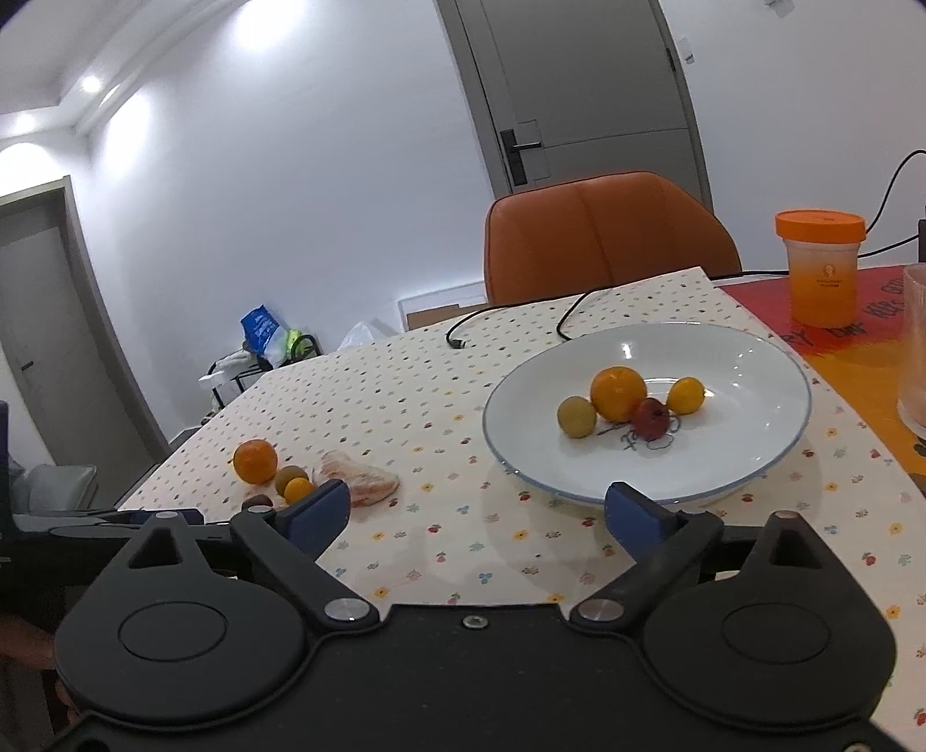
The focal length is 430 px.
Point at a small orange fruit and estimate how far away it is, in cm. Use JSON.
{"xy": [618, 390], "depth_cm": 26.8}
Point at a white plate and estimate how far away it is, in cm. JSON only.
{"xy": [753, 413], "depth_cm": 23.2}
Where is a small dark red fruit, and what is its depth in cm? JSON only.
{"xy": [651, 421], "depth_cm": 24.8}
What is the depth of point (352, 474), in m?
0.289
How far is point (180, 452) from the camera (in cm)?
46.1
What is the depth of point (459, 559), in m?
0.217
